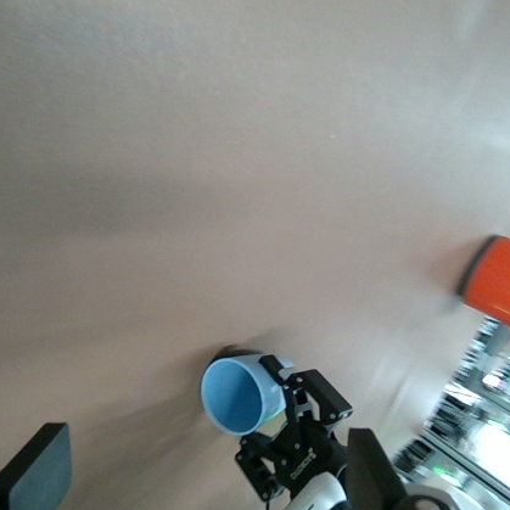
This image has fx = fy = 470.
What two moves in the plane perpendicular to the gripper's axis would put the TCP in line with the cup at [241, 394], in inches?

It's 0.5 inches right and 3.9 inches down in the gripper's frame.

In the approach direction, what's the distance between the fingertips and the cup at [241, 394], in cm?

Looks like 34.6 centimetres.

